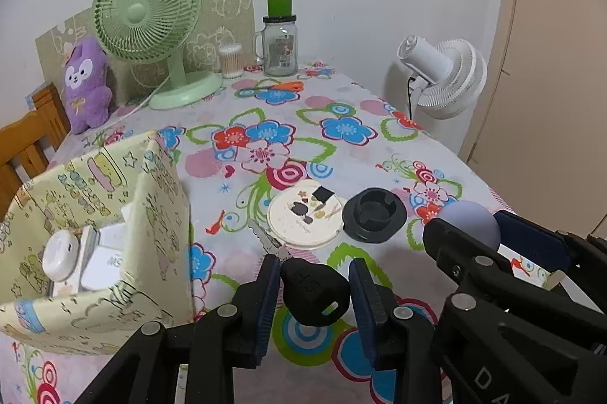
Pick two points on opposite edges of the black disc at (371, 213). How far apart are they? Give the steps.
True size ≈ 5.1 cm
Edges: (357, 194), (390, 238)
Apparent size = sqrt((390 - 357)^2 + (238 - 194)^2) = 55 px
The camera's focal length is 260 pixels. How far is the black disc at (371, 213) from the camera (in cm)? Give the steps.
Depth = focal length * true size / apparent size = 260 * 5.1 / 55 = 24.1 cm
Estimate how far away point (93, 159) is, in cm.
17.0
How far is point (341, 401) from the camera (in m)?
0.133
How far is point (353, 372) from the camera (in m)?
0.148
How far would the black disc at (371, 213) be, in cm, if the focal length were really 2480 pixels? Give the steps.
Depth = focal length * true size / apparent size = 2480 * 5.1 / 55 = 230.0 cm
